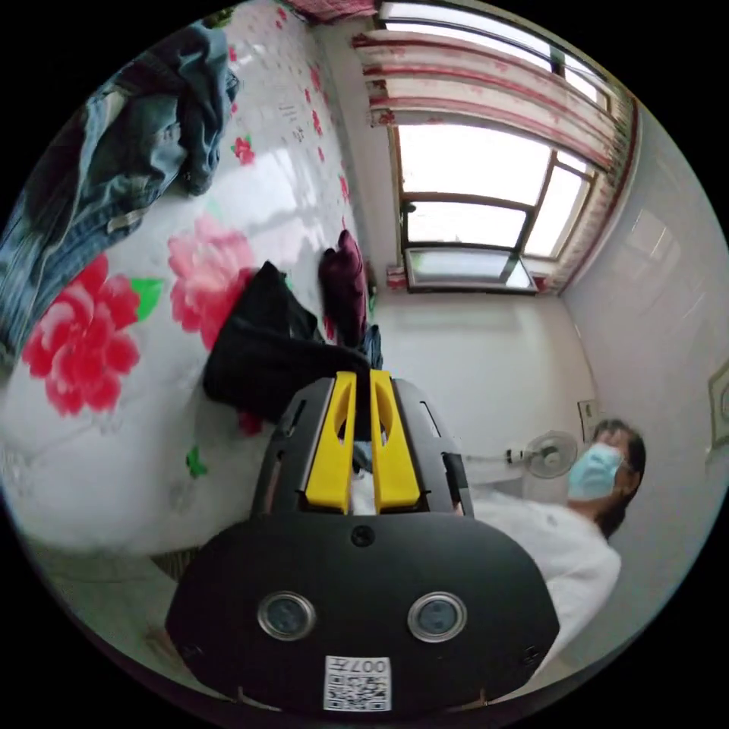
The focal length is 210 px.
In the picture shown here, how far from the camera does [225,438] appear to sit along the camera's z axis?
23.3cm

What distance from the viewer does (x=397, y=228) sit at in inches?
64.69

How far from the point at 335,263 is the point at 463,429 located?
169.5cm

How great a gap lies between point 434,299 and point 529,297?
47.96 inches

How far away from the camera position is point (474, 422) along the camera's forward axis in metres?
1.741

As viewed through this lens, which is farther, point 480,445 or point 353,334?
point 480,445

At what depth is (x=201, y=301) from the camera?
206 millimetres

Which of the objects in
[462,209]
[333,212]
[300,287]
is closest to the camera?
[300,287]

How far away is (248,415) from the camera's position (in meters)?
0.286

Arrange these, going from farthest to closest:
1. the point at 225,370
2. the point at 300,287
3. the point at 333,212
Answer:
the point at 333,212 > the point at 300,287 > the point at 225,370

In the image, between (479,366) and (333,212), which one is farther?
(479,366)

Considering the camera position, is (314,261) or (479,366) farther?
(479,366)

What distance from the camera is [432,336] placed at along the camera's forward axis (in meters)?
2.074

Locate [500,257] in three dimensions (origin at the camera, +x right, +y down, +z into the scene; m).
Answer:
(1.558, -1.321, 2.003)

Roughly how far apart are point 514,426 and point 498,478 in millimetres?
495

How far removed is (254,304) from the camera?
0.924ft

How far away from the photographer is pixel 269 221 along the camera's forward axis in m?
0.343

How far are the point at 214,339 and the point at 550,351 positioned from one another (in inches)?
106.55

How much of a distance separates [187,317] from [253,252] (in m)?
0.185

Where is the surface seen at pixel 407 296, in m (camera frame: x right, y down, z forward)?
(0.449, -0.815, 2.257)

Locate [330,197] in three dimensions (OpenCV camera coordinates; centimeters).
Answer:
(-16.7, -79.6, 78.9)

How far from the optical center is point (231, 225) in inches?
9.45

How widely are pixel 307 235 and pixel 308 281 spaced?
0.148 meters
